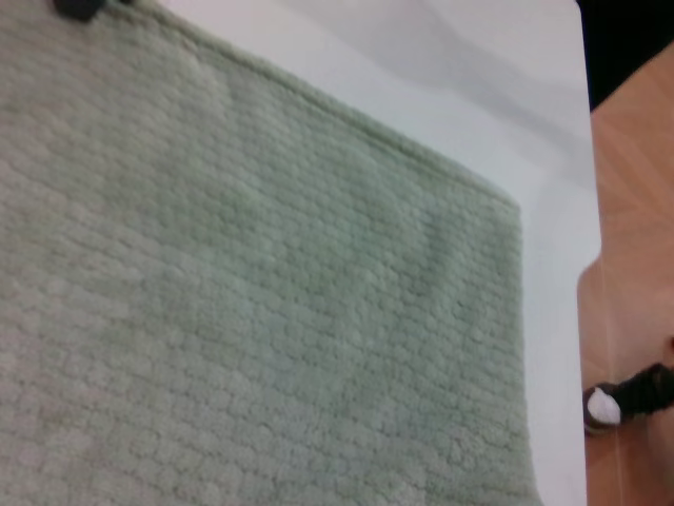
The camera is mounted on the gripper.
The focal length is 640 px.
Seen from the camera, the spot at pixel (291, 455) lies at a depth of 25 cm.
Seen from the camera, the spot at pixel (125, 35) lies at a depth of 33 cm.
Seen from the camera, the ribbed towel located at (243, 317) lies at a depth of 27 cm.
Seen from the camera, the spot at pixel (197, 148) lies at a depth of 31 cm.
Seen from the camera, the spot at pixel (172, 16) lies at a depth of 35 cm.
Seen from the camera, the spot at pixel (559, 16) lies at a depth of 64 cm.
